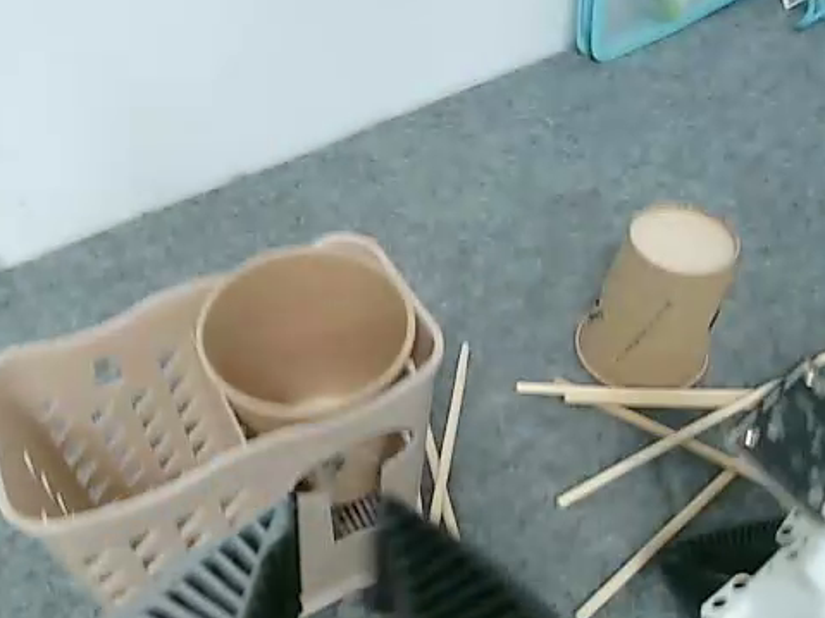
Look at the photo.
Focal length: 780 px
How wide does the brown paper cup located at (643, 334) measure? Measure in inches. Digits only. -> 2.3
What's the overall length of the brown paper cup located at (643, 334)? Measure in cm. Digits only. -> 9.5
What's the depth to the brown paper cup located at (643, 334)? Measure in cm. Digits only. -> 40.6
